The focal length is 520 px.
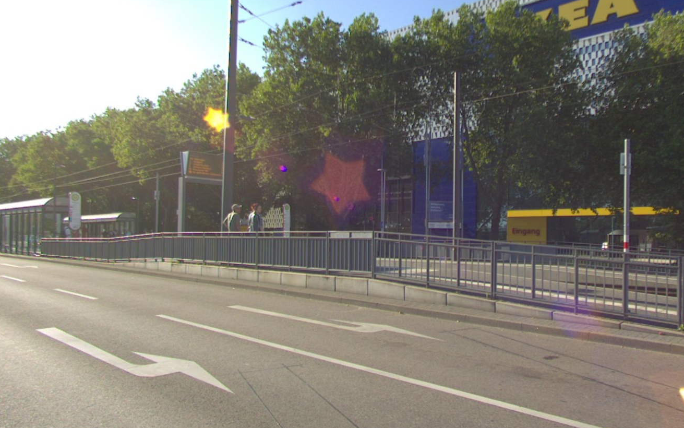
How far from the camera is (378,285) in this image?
10.3 meters

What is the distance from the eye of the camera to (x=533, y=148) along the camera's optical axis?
3633 cm

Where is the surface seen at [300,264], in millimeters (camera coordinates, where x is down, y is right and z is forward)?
(1160, -948, 12367)

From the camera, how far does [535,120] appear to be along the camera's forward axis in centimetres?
3513

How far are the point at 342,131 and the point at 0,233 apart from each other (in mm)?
23652

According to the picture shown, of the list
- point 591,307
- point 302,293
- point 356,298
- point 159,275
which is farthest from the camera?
point 159,275

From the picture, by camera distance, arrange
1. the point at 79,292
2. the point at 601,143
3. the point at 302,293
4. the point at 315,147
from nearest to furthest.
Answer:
the point at 302,293 < the point at 79,292 < the point at 601,143 < the point at 315,147

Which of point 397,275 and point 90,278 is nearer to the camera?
point 397,275

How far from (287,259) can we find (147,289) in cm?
401

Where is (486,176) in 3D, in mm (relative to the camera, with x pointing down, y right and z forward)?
(-2906, 11534, 40813)

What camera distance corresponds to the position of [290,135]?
146ft

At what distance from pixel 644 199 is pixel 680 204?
472cm

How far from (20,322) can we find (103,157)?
65.4 meters

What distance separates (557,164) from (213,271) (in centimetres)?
2843

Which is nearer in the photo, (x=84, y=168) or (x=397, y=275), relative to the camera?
(x=397, y=275)

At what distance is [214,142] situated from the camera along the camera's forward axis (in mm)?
51488

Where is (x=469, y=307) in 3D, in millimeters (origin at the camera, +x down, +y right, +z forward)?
(1527, 2150, 8586)

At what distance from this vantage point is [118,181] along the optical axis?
230 ft

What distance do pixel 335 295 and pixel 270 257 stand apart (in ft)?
9.81

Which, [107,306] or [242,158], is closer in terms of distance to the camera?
[107,306]

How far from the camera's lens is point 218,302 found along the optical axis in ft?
36.2

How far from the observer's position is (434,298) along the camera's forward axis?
9197mm

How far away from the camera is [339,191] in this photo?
57.7 m
